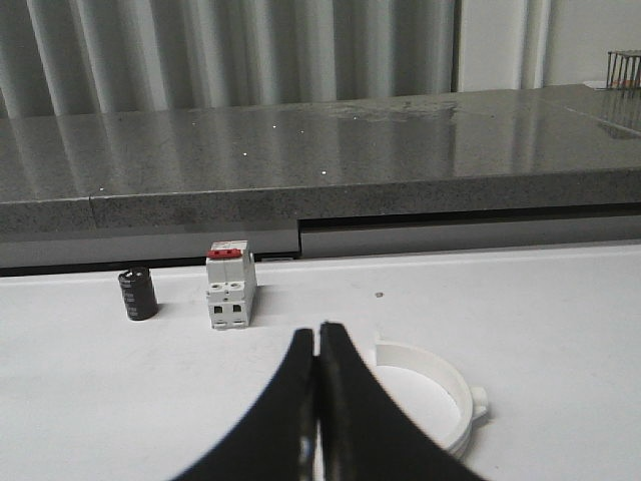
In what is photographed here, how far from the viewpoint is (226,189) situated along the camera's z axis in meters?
0.56

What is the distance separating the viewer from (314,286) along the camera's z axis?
54.5 centimetres

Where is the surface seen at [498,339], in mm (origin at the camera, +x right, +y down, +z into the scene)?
(161, 98, 440)

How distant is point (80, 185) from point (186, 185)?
5.29 inches

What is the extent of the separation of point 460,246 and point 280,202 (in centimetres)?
22.6

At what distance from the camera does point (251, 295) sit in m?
0.51

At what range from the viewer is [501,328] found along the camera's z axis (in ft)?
1.49

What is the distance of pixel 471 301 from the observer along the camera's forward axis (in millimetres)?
499

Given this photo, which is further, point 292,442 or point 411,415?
point 411,415

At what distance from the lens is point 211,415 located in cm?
37.6

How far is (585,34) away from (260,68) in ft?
2.23

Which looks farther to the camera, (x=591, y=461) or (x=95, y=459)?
(x=95, y=459)

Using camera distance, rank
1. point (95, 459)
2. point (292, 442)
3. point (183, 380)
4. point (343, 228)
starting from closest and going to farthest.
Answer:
point (292, 442) < point (95, 459) < point (183, 380) < point (343, 228)

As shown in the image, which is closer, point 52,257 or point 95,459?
point 95,459

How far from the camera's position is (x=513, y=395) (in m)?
0.38

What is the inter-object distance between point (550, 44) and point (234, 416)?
1.01 meters

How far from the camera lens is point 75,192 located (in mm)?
577

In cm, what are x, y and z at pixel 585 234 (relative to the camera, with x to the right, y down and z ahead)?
(32.3, 0.7, 59.9)

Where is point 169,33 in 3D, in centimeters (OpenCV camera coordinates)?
(-29.7, -39.3, 100.0)

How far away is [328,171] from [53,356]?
34.7 centimetres

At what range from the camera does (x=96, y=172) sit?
64.8 cm

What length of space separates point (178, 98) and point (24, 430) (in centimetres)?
80.5

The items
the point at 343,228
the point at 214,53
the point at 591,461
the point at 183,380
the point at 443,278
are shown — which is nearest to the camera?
the point at 591,461
